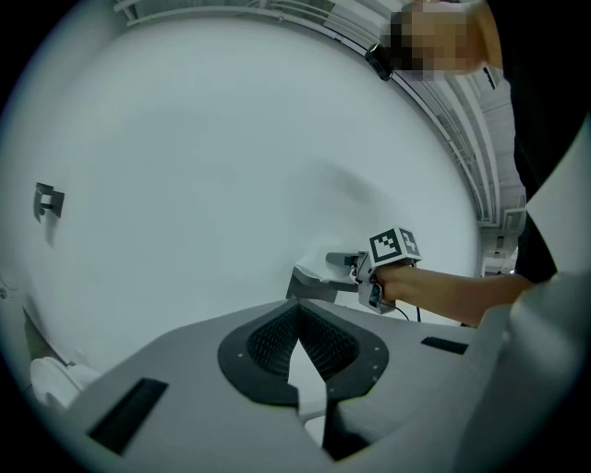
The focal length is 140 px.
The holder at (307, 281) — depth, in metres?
0.345
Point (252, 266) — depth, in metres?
0.346
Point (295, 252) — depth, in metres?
0.382
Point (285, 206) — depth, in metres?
0.371
